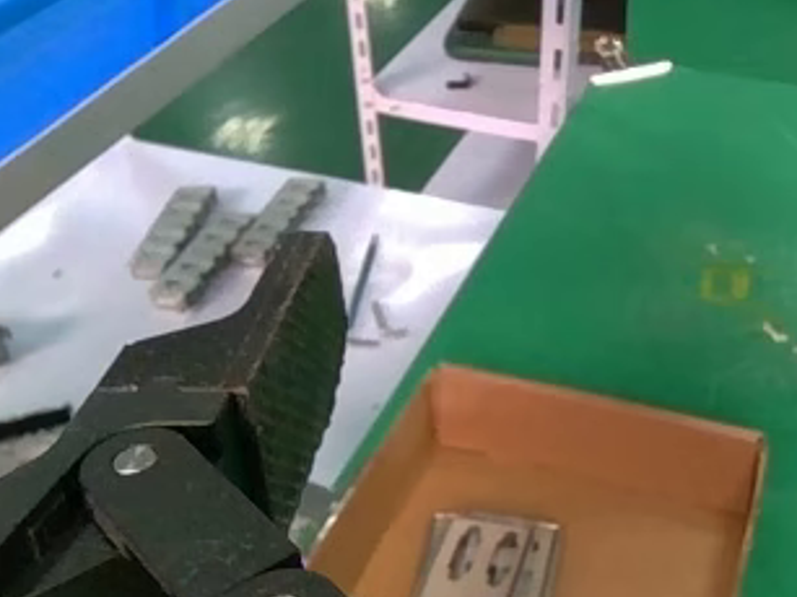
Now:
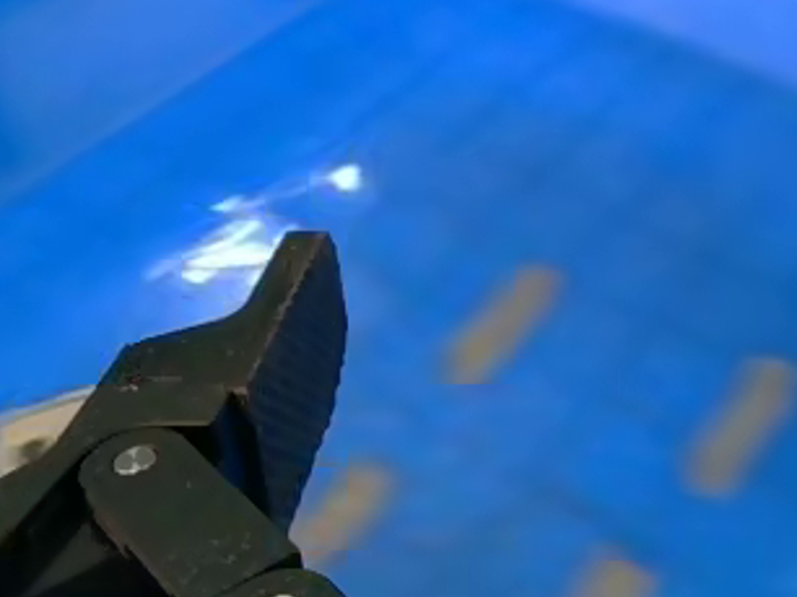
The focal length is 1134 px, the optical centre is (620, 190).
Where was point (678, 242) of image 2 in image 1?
out of view
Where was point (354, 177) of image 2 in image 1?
out of view
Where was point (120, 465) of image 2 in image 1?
on the gripper
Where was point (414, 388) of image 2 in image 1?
out of view
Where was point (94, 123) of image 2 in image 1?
out of view
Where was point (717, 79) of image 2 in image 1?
out of view
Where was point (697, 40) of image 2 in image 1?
out of view
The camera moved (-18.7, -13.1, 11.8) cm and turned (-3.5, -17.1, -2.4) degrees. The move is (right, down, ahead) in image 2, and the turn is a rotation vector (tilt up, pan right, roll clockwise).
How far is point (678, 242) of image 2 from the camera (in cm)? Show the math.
Match in image 1: out of view, so can't triangulate
Depth by eye ≈ 33.9 cm
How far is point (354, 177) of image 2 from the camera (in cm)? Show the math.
Match in image 1: out of view, so can't triangulate
Depth by eye ≈ 35.8 cm
